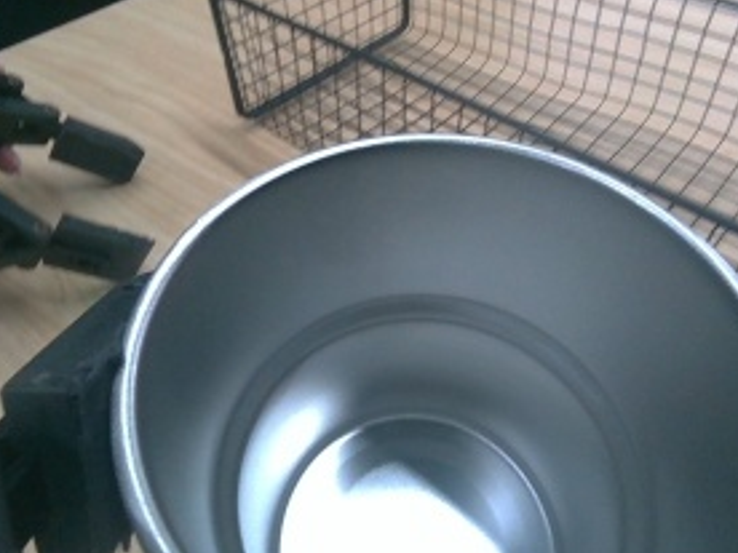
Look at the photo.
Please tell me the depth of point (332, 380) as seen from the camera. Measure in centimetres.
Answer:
10.8 centimetres
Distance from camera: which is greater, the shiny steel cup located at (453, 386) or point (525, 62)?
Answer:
Point (525, 62)
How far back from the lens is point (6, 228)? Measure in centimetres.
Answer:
22.1 centimetres
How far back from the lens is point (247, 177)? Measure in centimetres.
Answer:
31.2 centimetres
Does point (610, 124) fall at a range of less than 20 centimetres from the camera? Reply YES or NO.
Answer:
NO
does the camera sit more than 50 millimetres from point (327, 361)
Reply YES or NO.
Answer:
YES
